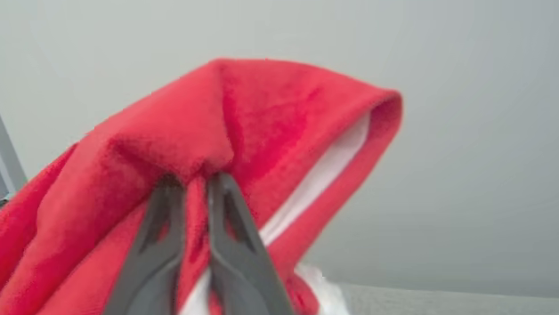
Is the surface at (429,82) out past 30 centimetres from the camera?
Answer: Yes.
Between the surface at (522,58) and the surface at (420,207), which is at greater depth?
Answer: The surface at (420,207).
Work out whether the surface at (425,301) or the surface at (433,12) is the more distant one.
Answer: The surface at (433,12).
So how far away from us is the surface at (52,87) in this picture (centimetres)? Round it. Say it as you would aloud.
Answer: Sixty-one centimetres.
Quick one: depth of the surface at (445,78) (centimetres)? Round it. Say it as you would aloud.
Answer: Fifty centimetres.
